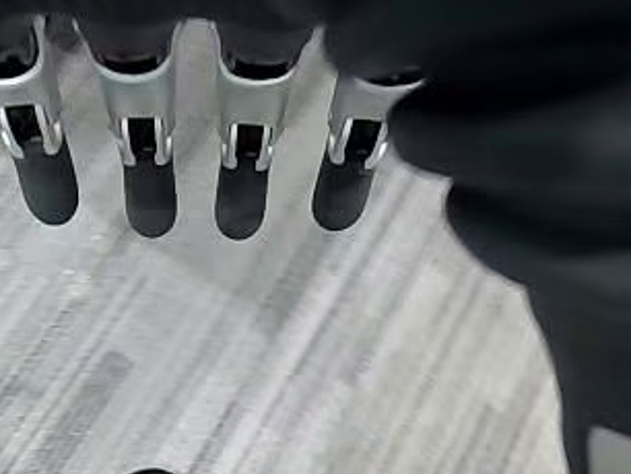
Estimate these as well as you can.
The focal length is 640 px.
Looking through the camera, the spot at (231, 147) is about 16.9cm away.
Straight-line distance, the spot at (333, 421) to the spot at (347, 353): 7.3cm.
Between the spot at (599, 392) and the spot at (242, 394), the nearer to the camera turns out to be the spot at (599, 392).
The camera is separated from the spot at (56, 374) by 56.1cm.
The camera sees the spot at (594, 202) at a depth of 6.6cm.
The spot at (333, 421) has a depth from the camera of 62.1cm.
